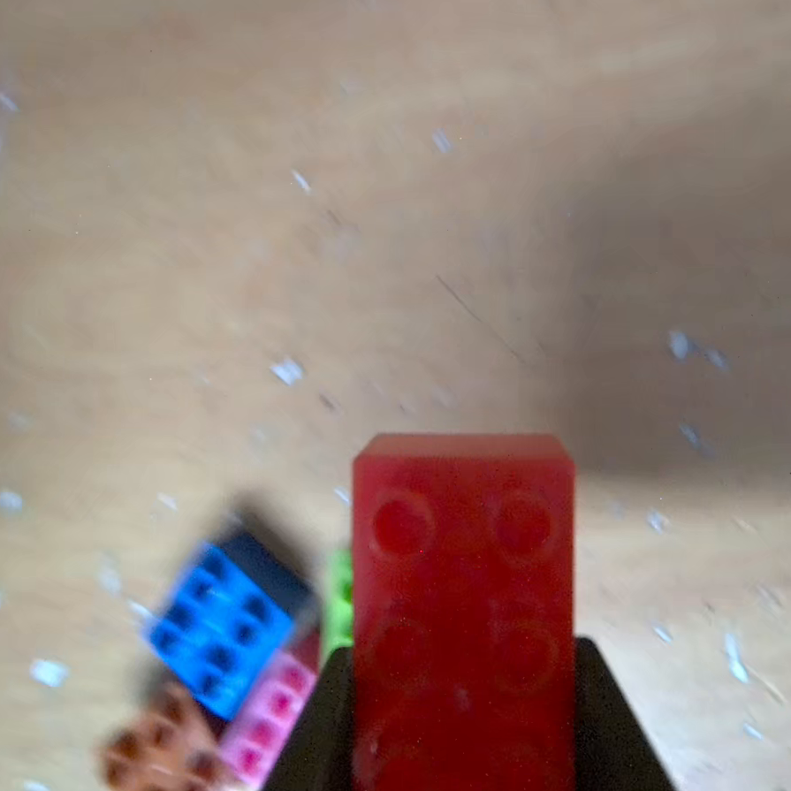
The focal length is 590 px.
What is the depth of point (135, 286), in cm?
19.8
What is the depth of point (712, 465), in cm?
16.6
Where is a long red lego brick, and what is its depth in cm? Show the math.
Position in the image: (464, 504)
Opposite edges: (353, 654), (573, 654)
Size in pixels = 573 - 353 = 220 px
True size ≈ 2.8 cm
Depth = focal length · true size / size in pixels = 590 · 2.8 / 220 = 7.5 cm
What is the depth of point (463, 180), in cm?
18.6
